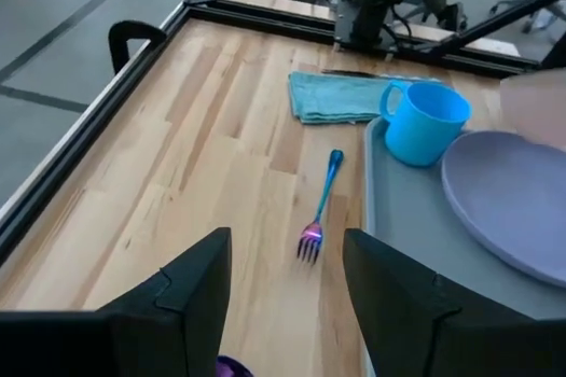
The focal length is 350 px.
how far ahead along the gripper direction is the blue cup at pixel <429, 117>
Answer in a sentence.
Counting only the direction the gripper points, the blue cup at pixel <429, 117> is ahead of the jaw tips by 33.7 centimeters.
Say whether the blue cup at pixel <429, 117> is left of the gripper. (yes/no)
No.
